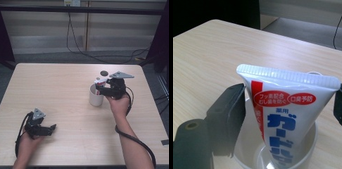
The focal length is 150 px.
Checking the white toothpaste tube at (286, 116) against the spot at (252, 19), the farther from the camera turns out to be the spot at (252, 19).
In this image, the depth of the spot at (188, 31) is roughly 21 inches.
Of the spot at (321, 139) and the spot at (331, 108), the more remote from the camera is the spot at (331, 108).
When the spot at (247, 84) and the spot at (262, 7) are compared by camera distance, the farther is the spot at (262, 7).
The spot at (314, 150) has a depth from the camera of 8 inches.
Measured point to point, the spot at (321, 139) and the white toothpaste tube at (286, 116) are 6 inches apart.
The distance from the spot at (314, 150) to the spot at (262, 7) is 64 inches.
